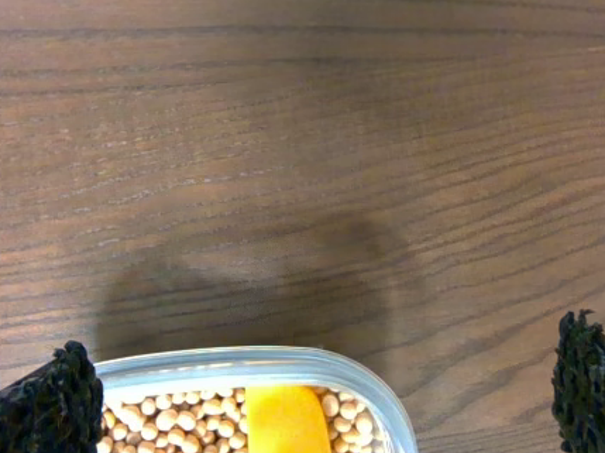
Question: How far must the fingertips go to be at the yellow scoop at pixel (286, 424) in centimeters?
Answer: approximately 8.3 cm

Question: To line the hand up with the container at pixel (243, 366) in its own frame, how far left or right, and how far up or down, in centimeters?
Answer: left by 2.5 cm, then down by 4.3 cm

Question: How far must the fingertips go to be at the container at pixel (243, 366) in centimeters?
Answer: approximately 7.2 cm

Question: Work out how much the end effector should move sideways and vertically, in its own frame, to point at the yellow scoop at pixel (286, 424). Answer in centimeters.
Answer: left by 1.0 cm, then down by 6.8 cm

